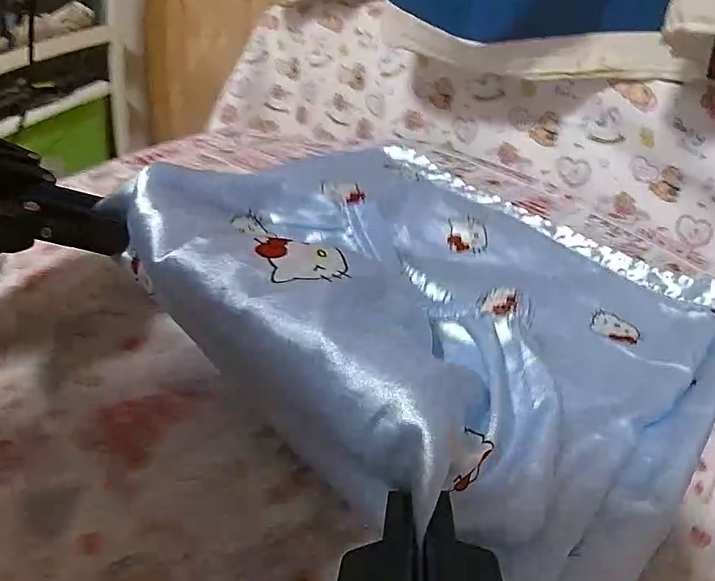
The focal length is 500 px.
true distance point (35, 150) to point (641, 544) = 1367 millimetres
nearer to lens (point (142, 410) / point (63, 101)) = point (142, 410)
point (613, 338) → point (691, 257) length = 204 millimetres
